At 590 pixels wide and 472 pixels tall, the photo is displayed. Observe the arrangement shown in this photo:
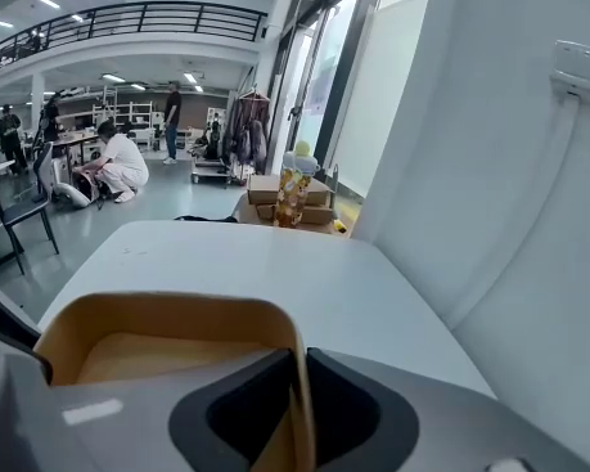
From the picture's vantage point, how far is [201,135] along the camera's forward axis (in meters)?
4.234

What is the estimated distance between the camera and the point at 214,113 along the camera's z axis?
153.93 inches

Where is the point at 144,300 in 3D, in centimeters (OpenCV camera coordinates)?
(-11.1, 4.5, 11.8)

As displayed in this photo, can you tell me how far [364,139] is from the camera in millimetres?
1093

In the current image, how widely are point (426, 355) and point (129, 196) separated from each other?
3320mm

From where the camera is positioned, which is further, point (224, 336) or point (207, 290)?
point (207, 290)

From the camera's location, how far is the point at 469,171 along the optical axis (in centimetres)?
28.6

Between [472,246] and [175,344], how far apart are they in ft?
1.477

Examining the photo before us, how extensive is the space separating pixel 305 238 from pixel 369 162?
33.53 inches

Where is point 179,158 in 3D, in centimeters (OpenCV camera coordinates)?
(-270.1, -185.2, 409.4)

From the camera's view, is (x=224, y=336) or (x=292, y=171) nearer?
(x=224, y=336)

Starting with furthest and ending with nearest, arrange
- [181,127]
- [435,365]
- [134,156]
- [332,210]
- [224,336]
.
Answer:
[181,127]
[134,156]
[332,210]
[435,365]
[224,336]

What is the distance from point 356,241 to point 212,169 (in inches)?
136.17

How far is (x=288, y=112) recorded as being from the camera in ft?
8.545

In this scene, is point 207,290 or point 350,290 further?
point 350,290

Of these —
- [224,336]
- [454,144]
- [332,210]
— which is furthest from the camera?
[332,210]

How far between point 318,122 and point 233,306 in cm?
179.1

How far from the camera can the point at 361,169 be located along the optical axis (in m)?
1.122

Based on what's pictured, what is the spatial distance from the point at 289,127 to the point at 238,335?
231.5 cm

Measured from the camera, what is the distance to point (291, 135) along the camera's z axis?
207.0cm

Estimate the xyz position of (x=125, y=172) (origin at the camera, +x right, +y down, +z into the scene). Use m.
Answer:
(-2.406, -0.950, 2.229)

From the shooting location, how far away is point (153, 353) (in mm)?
112

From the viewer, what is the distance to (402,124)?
41.0 centimetres
